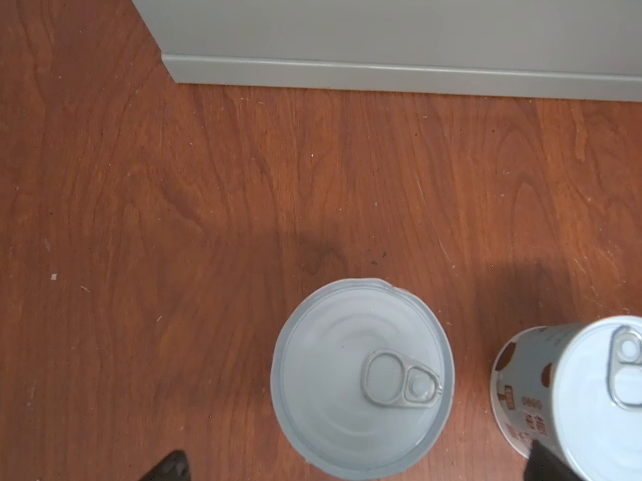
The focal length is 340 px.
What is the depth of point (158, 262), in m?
0.204
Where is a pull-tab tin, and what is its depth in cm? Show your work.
Position in the image: (399, 383)
Endpoints: (362, 376), (439, 380)
Apparent span = √((439 − 362)² + (380 − 376)²) = 77 px
True span ≈ 3.2 cm
Distance = focal length × true span ÷ apparent span = 340 × 3.2 ÷ 77 = 14.1 cm
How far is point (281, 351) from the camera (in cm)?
13.9
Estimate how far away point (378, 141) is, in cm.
22.9
